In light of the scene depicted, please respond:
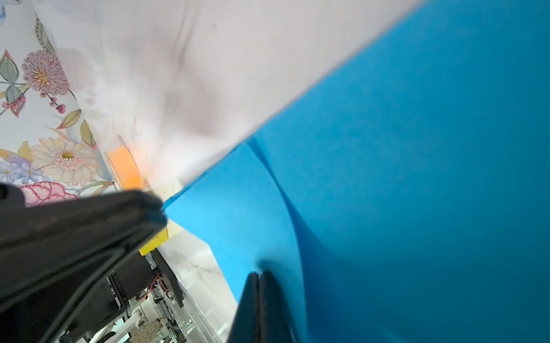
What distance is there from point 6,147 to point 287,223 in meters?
0.702

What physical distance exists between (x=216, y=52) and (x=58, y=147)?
0.681 meters

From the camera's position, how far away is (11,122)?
440 millimetres

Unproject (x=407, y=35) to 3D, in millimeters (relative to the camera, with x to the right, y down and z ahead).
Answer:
(19, -18, 32)

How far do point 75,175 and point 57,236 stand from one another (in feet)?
2.238

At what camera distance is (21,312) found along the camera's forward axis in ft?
0.229

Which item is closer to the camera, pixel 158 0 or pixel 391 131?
pixel 391 131

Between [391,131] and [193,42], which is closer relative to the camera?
[391,131]

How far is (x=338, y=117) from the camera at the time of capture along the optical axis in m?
0.044

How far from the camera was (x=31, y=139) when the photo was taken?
0.471 m

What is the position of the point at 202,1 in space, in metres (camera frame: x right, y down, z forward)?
(-0.019, -0.042, 0.056)

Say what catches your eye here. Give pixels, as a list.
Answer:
- paper [433, 174]

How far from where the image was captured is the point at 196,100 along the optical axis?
0.081 meters

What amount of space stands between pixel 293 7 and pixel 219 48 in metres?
0.027

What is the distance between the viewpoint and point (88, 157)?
557 mm

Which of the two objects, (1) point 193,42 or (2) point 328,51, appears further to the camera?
(1) point 193,42

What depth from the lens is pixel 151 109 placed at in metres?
0.120

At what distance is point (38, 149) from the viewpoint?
1.588ft
